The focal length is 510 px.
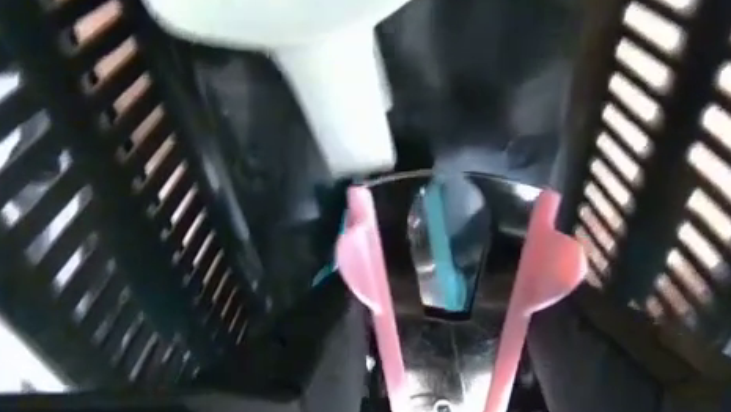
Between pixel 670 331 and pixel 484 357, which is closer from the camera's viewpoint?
pixel 670 331

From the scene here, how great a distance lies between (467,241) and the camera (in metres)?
0.088

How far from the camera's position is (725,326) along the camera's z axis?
7.6 cm

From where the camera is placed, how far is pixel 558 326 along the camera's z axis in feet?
0.274

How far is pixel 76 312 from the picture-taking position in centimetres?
9.3

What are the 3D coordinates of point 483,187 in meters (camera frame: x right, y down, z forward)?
(0.020, -0.003, 0.084)

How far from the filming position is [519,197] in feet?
0.274

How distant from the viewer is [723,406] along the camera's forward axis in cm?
4.7

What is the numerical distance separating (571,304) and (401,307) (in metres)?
0.030

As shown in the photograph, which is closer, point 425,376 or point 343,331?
point 343,331

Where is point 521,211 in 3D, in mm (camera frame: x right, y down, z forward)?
(26, 1, 84)

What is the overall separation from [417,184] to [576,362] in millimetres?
38

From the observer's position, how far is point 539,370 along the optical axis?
93mm

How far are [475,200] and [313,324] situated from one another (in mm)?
33

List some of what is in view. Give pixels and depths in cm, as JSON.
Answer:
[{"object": "pink-and-teal stapler remover", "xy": [445, 299], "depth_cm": 9.2}]

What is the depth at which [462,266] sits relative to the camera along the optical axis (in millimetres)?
89
